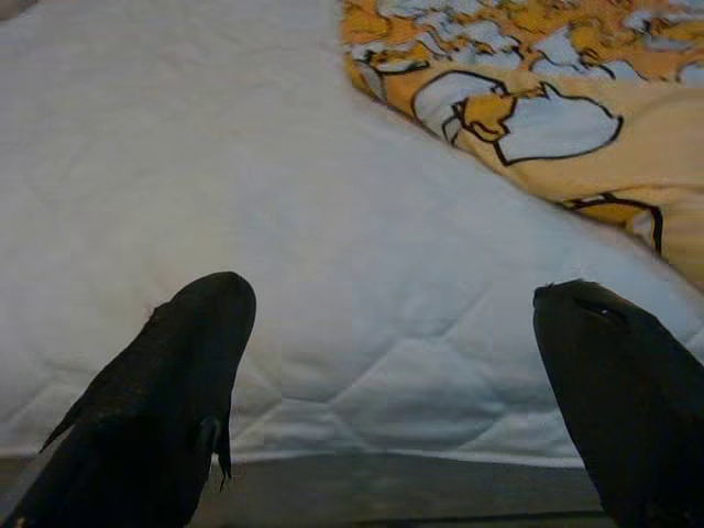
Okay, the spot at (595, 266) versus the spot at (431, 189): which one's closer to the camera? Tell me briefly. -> The spot at (595, 266), it seems.
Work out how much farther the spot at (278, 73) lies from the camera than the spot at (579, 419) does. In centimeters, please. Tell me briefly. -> Roughly 56.5 cm.
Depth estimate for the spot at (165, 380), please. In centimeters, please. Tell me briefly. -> It's about 6.3 cm away.
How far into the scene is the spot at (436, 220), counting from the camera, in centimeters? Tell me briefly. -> Somewhere near 40.6 cm.
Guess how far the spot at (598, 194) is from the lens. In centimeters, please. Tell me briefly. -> 38.0 cm, roughly.
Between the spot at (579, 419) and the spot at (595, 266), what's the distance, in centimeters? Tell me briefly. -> The distance is about 32.4 cm.
